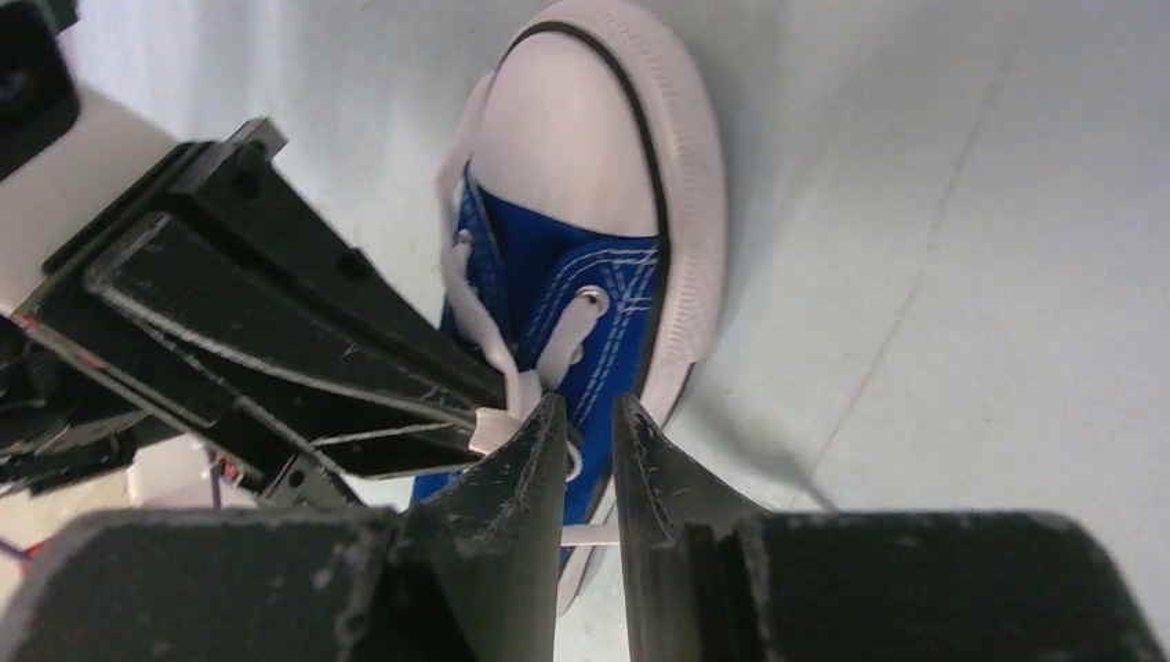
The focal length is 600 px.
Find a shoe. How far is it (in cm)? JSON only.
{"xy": [582, 199], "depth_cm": 15.8}
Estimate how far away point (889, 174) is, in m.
0.147
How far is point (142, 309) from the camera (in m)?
0.132
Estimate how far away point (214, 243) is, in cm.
14.7
